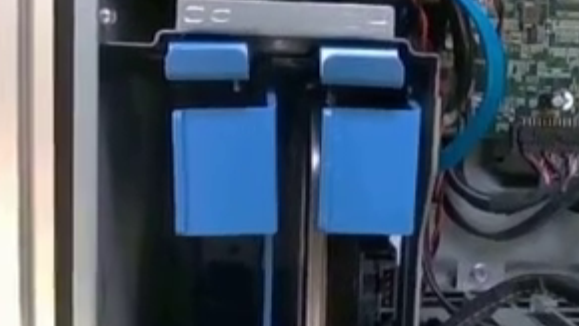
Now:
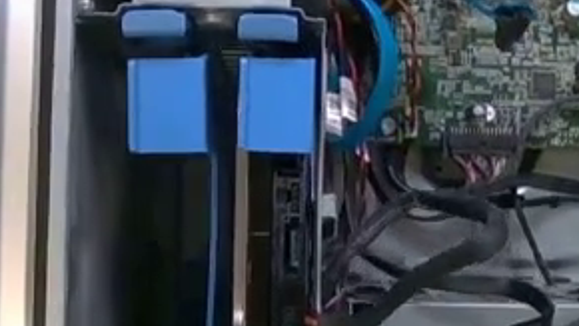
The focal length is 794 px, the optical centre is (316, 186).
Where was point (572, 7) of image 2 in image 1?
out of view
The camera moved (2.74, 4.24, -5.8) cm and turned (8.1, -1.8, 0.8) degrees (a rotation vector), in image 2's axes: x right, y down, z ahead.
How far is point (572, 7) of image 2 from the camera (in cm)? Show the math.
Match in image 1: out of view, so can't triangulate
Depth by eye ≈ 35.9 cm
